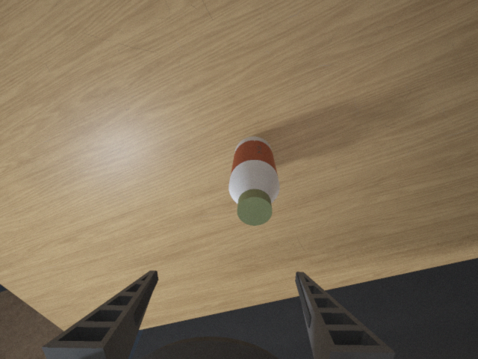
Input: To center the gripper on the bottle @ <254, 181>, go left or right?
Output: Right.
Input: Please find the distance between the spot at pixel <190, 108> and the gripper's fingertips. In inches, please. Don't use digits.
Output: Eight inches.
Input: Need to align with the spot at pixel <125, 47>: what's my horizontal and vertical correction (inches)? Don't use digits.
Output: Left five inches, up six inches.
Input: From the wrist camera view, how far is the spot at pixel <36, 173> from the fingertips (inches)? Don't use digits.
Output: Fourteen inches.
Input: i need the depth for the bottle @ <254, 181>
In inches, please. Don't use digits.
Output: Eight inches.
